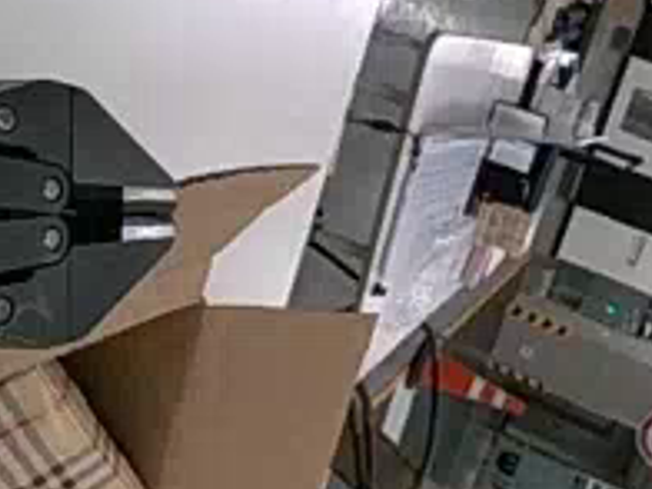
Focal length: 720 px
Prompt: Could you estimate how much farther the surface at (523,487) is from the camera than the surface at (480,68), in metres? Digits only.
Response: 9.62

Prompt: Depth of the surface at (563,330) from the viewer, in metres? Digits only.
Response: 7.84

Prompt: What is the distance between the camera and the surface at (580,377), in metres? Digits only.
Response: 7.82

